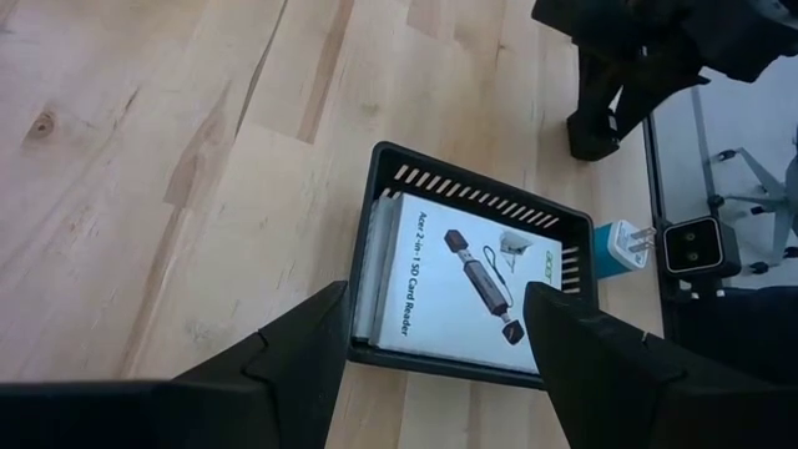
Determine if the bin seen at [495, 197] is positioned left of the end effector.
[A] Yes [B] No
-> [B] No
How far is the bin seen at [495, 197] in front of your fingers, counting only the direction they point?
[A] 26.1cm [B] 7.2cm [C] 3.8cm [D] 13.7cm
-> [D] 13.7cm
